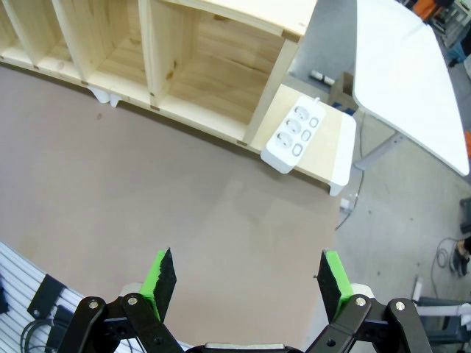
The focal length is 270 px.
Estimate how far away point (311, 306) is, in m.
0.494
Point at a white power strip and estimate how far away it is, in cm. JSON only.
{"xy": [283, 151], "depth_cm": 49.2}
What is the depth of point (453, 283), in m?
1.578
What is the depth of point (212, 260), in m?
0.493
